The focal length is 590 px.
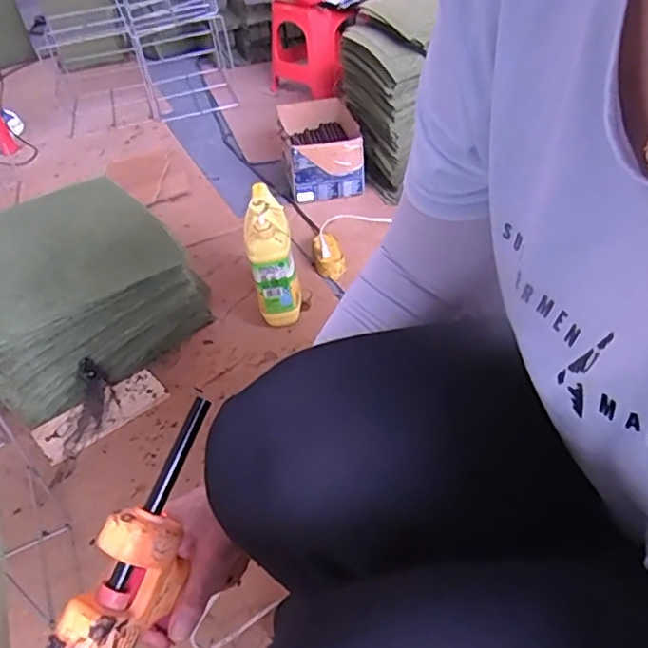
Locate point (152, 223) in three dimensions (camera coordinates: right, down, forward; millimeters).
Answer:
(-279, -163, 958)

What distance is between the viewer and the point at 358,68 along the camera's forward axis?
1.294m

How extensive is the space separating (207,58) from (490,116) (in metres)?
2.255

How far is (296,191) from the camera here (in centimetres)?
136.4

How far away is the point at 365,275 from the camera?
18.71 inches

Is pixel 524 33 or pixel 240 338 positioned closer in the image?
pixel 524 33

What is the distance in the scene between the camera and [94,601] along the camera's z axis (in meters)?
0.341

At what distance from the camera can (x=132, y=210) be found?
975 millimetres

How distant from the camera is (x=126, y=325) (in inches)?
37.66

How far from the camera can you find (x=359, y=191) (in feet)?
4.546

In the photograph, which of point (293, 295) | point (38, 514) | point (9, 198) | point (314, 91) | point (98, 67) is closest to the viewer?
point (38, 514)

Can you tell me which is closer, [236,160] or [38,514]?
[38,514]

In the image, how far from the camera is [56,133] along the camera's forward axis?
185.7 centimetres

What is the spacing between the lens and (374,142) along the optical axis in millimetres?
1340

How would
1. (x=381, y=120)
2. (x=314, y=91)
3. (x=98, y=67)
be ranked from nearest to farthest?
(x=381, y=120) < (x=314, y=91) < (x=98, y=67)

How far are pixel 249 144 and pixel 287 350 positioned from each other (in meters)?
0.928

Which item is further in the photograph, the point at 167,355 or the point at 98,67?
the point at 98,67

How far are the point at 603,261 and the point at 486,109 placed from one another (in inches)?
4.11

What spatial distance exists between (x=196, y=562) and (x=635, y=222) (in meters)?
0.329

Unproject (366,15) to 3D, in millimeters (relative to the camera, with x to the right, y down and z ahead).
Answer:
(96, -700, 1339)

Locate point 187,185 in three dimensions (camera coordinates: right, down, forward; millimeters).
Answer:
(-346, -351, 1495)

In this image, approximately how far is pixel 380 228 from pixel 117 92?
132.0cm

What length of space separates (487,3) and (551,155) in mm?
80
